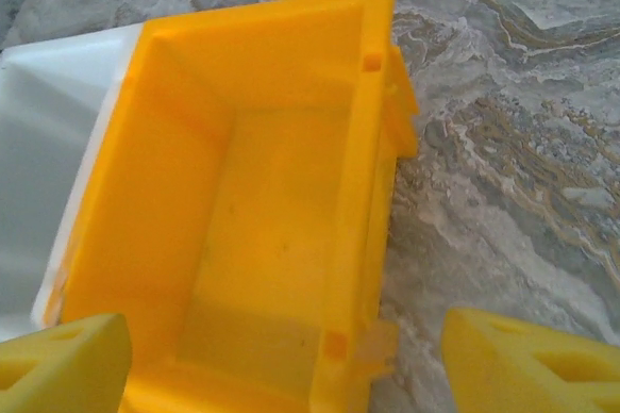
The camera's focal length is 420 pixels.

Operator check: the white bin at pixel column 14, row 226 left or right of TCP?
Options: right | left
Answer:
left
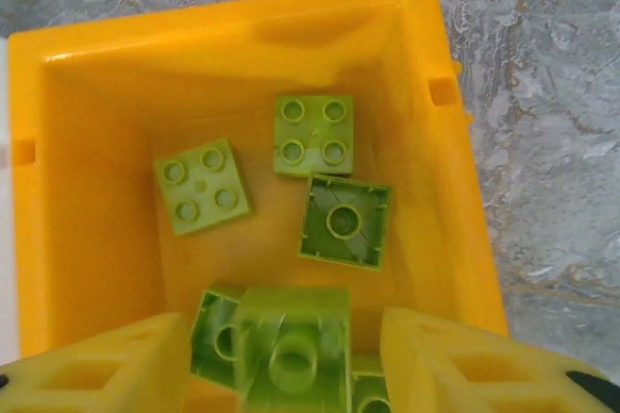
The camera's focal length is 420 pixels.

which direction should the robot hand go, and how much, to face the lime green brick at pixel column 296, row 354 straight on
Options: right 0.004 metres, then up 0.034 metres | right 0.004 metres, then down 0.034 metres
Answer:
right 0.004 metres, then down 0.034 metres
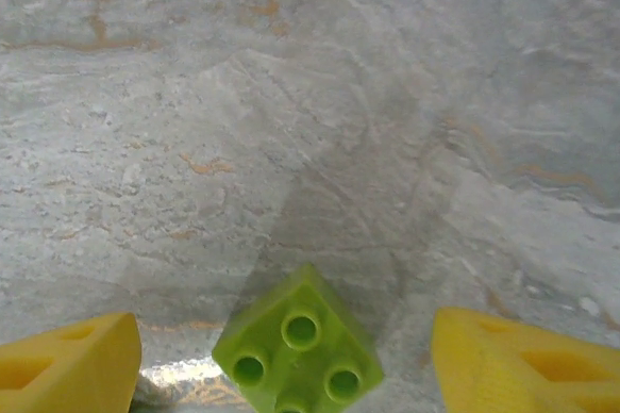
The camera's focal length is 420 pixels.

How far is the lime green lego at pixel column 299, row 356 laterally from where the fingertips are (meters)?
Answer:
right 0.003 metres
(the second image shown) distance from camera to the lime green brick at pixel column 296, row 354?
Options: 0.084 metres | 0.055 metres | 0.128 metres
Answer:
0.128 metres
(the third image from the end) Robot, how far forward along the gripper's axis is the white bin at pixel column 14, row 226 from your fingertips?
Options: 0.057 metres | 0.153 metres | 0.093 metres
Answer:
0.153 metres
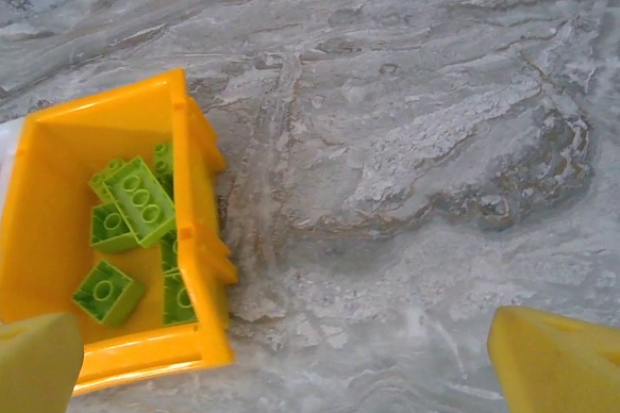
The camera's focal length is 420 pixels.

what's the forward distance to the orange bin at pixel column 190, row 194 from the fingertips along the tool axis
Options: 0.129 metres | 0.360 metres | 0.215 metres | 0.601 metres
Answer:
0.129 metres
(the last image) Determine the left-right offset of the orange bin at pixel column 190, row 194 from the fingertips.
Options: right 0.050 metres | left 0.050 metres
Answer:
left 0.050 metres
